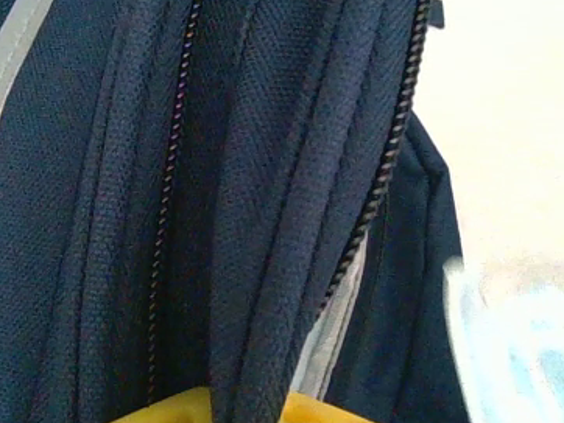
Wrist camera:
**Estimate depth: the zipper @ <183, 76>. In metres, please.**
0.093

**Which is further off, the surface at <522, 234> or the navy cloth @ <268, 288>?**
surface at <522, 234>

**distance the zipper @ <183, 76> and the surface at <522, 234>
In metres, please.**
0.345

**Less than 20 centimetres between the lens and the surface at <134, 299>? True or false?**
true

